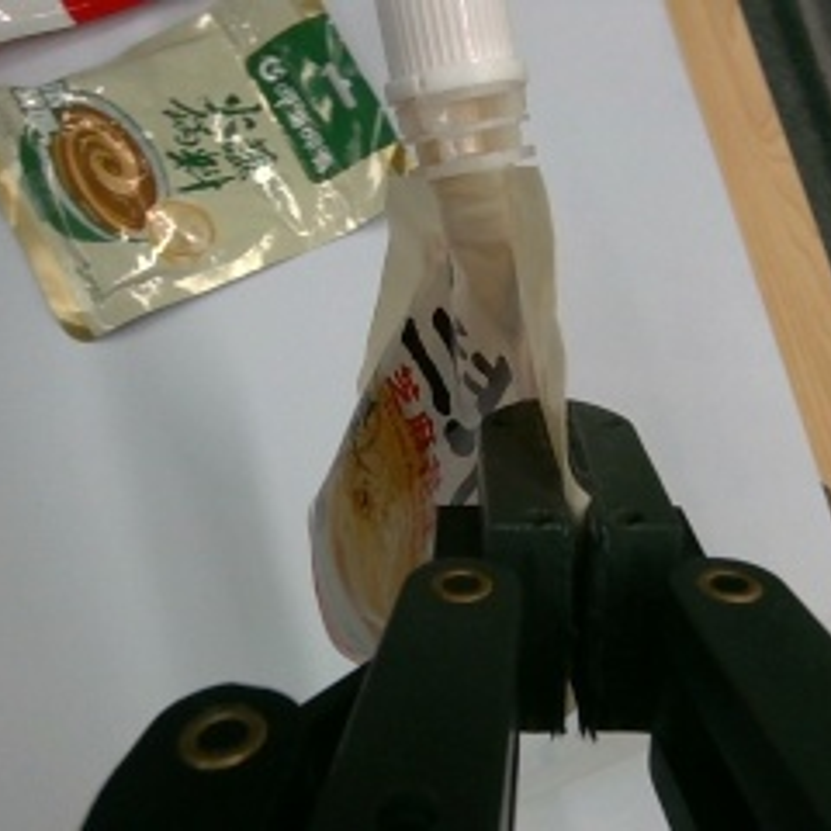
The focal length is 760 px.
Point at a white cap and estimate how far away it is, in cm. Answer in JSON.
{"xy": [444, 36], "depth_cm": 9.3}
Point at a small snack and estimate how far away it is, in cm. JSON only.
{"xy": [185, 164], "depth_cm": 34.3}
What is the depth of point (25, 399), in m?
0.308
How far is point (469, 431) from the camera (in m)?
0.128
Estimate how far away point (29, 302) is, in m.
0.317
